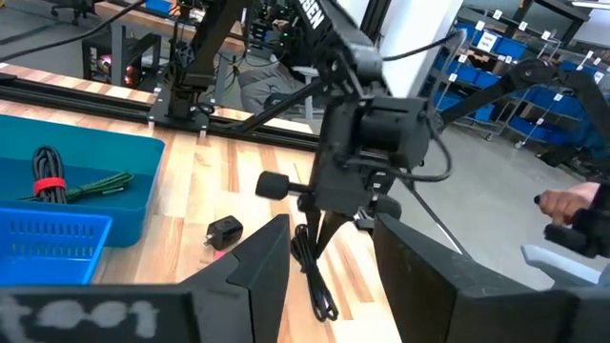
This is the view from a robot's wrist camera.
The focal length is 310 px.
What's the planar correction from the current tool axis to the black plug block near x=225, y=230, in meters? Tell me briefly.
Go 0.123 m to the left and 0.160 m down.
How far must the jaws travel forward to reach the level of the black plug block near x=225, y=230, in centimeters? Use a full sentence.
Along the gripper's pointing direction, the black plug block near x=225, y=230 lies ahead of the fingertips by 27.4 cm.
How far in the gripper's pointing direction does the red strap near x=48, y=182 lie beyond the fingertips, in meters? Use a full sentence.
Along the gripper's pointing direction, the red strap near x=48, y=182 lies ahead of the fingertips by 0.258 m.
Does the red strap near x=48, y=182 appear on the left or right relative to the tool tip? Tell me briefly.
The red strap near x=48, y=182 lies to the gripper's left.
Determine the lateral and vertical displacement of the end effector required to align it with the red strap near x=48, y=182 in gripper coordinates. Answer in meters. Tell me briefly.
You'd move 0.335 m to the left and 0.084 m down.
